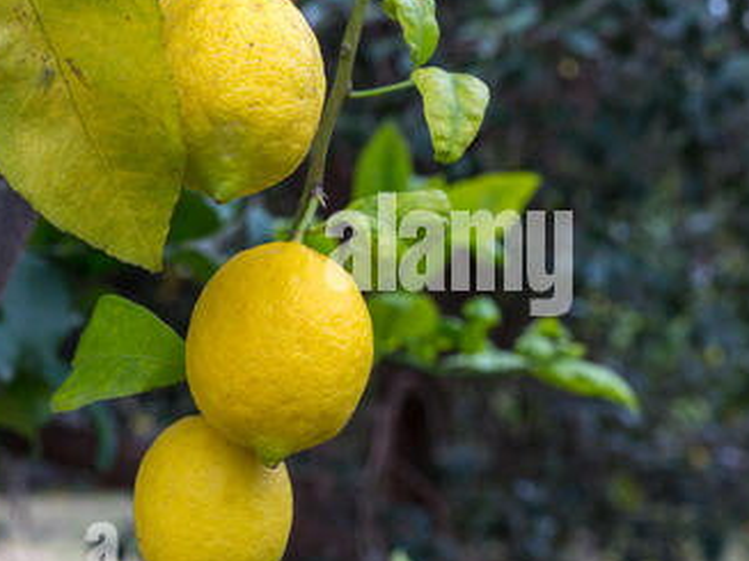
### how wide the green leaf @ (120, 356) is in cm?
approx. 3.7 centimetres

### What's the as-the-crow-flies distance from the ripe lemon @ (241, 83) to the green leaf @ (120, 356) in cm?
approx. 11.8 centimetres

